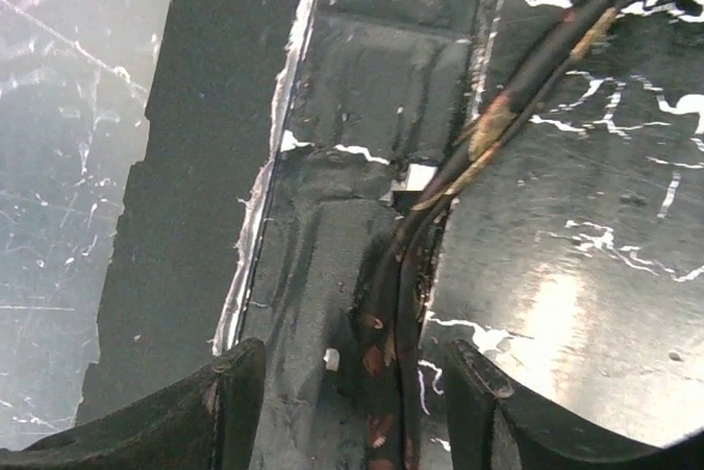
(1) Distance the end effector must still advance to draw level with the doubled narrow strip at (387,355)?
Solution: 0.9 inches
